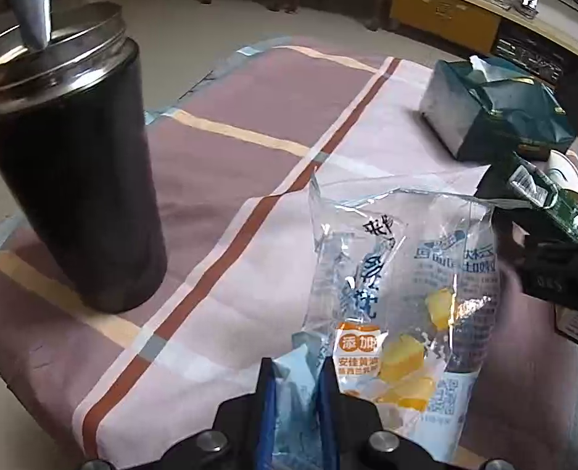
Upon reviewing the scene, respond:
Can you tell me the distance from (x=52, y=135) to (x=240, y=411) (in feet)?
0.368

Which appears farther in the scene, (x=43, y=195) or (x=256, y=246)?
(x=256, y=246)

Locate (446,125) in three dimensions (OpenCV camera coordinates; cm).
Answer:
(15.3, -11.0, 34.0)

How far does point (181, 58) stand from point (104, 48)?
1778 mm

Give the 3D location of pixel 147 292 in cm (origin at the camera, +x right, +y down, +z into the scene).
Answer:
(-8.4, 3.2, 21.1)

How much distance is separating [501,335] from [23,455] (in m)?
0.840

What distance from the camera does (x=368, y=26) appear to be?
6.695 feet

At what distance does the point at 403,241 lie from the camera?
14.1 cm

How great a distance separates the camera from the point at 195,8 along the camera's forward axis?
7.246ft

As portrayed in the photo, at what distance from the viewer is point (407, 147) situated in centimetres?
33.7

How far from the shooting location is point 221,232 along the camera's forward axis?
24.6 centimetres

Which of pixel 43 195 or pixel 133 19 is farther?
pixel 133 19

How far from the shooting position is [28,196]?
0.435 ft

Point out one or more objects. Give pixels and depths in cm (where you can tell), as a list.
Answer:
- tall black canister (64, 173): 13.0 cm
- clear snack bag (403, 297)
- striped tablecloth (200, 322): 20.7 cm
- green wrapper (539, 192): 22.7 cm

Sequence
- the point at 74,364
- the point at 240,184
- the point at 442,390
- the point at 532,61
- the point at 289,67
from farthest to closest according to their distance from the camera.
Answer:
the point at 532,61 > the point at 289,67 > the point at 240,184 > the point at 74,364 > the point at 442,390

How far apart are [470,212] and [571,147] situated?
16.33 inches

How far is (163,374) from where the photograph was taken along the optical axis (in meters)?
0.184

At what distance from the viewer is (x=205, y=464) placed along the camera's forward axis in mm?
65
